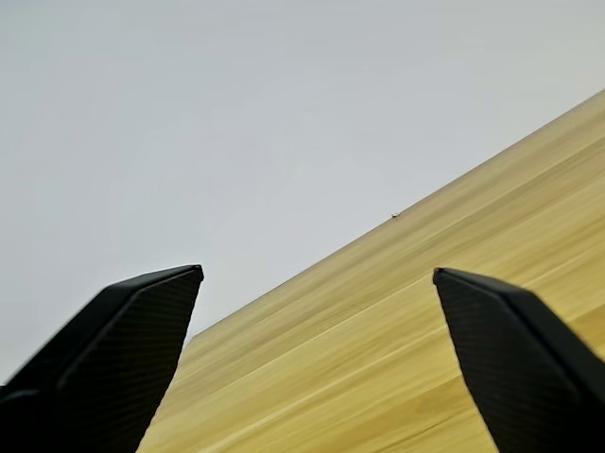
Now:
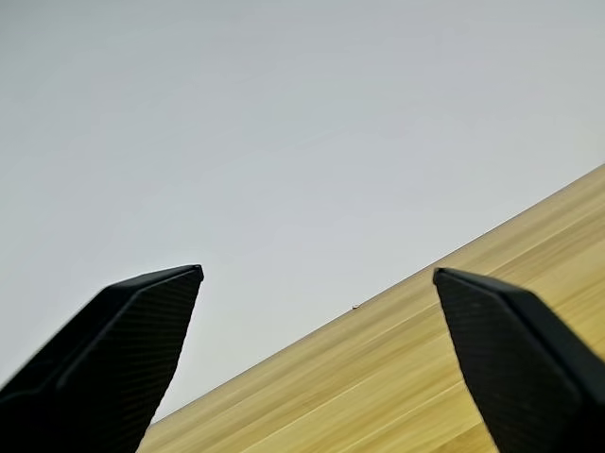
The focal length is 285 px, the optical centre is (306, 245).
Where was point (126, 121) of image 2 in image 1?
out of view
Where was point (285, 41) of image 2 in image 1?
out of view
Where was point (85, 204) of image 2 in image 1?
[84, 106]
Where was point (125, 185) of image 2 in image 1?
[124, 79]
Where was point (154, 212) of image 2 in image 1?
[162, 112]
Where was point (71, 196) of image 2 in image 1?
[67, 98]
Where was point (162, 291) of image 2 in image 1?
on the gripper
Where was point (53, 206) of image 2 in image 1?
[50, 111]
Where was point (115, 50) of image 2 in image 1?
out of view
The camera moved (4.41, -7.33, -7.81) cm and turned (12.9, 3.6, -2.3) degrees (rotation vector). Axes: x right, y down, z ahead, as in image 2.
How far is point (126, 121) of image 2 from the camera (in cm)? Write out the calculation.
Match in image 1: out of view, so can't triangulate
Depth by eye ≈ 69.5 cm
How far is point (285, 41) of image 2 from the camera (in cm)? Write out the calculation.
Match in image 1: out of view, so can't triangulate
Depth by eye ≈ 70.2 cm
